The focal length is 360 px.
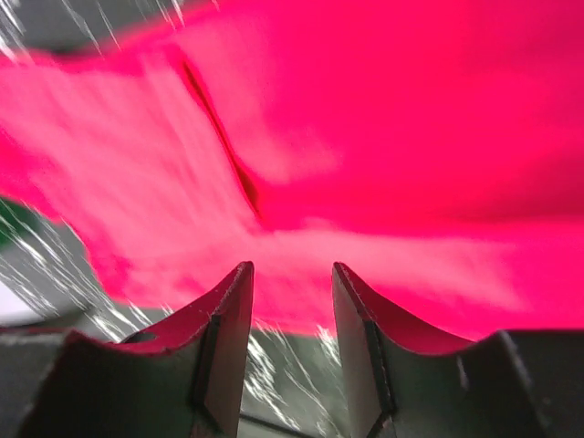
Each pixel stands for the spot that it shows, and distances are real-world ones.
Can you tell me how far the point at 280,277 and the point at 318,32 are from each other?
0.150m

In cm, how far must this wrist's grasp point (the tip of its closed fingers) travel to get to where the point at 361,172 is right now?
5.6

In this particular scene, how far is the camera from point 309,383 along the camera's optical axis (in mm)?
350

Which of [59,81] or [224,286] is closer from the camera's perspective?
[224,286]

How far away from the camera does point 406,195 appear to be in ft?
0.532

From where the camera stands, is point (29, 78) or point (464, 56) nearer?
point (464, 56)

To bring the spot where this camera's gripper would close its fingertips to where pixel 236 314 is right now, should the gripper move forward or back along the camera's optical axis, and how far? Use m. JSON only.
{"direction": "back", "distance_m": 0.042}

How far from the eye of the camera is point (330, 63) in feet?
0.468

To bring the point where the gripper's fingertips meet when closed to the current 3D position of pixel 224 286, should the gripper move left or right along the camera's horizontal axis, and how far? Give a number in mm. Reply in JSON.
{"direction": "left", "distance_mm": 21}

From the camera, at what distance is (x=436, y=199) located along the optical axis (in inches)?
6.18

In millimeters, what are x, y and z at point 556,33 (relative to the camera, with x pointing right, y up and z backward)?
(80, 58, -108)

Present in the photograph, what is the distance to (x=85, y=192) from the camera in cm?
27.4

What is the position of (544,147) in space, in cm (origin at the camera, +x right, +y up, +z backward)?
(9.1, 2.8, -12.9)

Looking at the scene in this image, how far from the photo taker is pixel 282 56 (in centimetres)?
14.8

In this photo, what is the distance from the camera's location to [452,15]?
11.7cm

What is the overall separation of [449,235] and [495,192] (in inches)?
1.20

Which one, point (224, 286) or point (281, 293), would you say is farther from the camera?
point (281, 293)

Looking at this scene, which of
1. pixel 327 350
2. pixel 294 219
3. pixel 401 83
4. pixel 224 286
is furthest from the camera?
pixel 327 350

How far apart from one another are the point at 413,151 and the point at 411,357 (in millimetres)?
115

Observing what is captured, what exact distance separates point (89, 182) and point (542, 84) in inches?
10.98

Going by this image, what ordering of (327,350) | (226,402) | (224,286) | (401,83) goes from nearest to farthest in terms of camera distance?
1. (226,402)
2. (224,286)
3. (401,83)
4. (327,350)

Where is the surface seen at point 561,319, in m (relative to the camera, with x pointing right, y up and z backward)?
(0.126, -0.046, -0.168)

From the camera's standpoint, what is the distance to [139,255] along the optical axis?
294mm

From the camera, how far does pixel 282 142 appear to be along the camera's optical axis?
17.4cm

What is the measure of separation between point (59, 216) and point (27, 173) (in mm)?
44

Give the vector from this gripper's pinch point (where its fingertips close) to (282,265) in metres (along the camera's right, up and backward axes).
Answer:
(-0.007, -0.007, -0.078)

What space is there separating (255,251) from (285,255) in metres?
0.021
